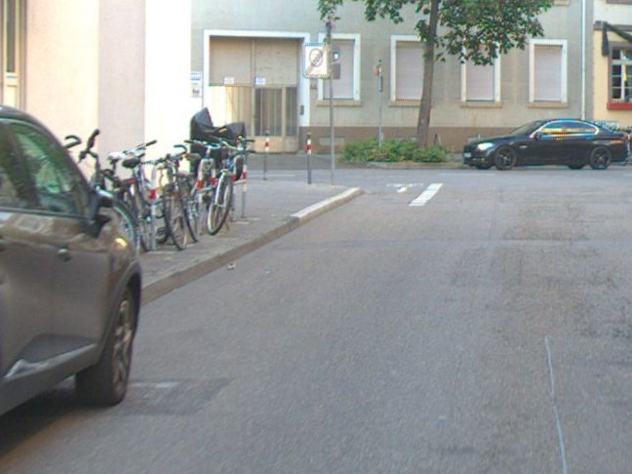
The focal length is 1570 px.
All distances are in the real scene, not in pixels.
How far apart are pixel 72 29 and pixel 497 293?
9.47m

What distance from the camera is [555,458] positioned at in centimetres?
695

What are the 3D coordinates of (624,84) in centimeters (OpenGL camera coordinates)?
(1099, 518, -5552)

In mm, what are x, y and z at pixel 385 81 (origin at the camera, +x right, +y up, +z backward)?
(2319, 4978, -53002)

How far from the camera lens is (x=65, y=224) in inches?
301

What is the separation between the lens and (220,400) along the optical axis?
879 cm

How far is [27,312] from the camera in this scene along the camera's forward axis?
22.6 feet

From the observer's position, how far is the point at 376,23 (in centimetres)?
5280

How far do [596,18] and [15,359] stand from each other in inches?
1963

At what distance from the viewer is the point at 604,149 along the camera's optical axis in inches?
1777

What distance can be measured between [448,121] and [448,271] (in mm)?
38663

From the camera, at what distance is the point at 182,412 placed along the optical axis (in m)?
8.62

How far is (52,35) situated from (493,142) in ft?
83.5

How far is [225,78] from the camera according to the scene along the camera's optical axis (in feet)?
172

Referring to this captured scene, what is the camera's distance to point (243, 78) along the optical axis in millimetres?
52470

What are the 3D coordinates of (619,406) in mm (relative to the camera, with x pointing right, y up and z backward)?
(1589, -854, -8242)

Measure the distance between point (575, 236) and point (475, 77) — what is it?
34.8 metres
